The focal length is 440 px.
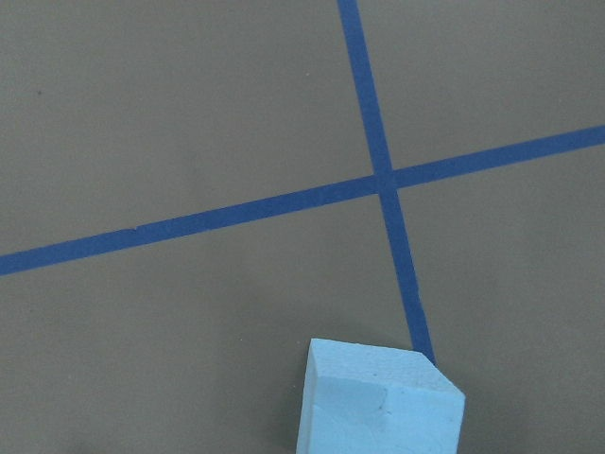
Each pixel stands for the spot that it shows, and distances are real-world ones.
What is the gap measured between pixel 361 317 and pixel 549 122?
5.66 inches

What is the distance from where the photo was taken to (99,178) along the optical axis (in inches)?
8.83

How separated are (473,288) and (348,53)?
5.50 inches

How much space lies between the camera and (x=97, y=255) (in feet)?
0.73

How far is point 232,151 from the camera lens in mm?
227

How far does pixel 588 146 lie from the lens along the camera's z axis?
9.20 inches

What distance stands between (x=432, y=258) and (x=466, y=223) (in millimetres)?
26

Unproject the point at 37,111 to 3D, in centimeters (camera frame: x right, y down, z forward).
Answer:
(-13.5, -6.0, 22.3)

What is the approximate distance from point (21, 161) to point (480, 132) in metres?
0.24

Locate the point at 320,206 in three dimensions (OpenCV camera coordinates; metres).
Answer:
(0.010, -0.012, 0.228)

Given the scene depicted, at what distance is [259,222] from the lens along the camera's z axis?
8.95 inches

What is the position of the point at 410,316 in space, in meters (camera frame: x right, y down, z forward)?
(0.057, 0.046, 0.230)

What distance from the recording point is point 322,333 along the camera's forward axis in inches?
9.00

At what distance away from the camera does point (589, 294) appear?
0.768ft

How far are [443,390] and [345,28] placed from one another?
7.08 inches

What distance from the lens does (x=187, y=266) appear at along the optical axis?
8.89 inches

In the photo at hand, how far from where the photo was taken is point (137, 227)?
22.5 cm

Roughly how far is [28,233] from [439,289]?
0.21m
